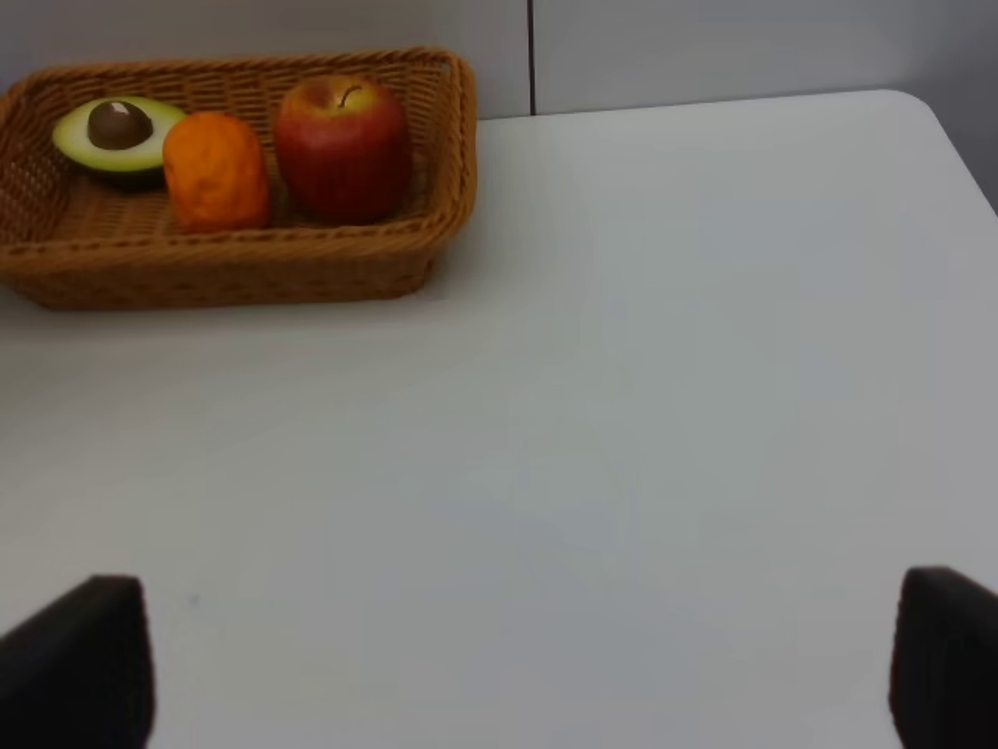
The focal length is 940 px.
Q1. In which lateral direction, left or right, does the light woven basket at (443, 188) sit relative to the gripper?
A1. From what I can see, left.

Q2. how far ahead of the gripper tips is the light woven basket along its axis
Answer in cm.
A2. Roughly 44.3 centimeters ahead of the tips.

